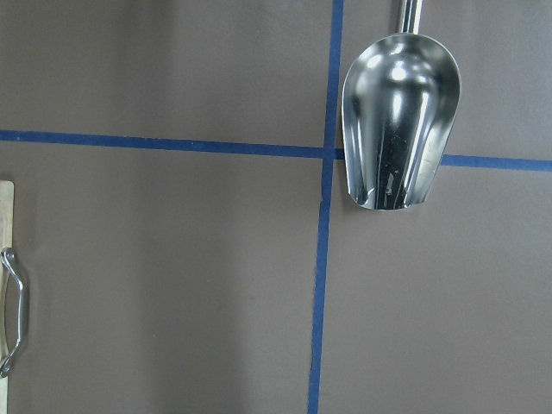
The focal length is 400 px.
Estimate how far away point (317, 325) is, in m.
0.370
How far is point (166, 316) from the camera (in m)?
0.371
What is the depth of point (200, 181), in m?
0.368
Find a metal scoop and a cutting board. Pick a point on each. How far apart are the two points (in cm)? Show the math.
Metal scoop: at (401, 129), depth ≈ 33.5 cm
Cutting board: at (5, 216), depth ≈ 36.1 cm
Difference in the image plane ≈ 35.8 cm
Depth difference = 36.1 − 33.5 = 2.6 cm
Straight-line distance = √(difference in the image plane² + depth difference²) = √(35.8² + 2.6²) = 35.9 cm
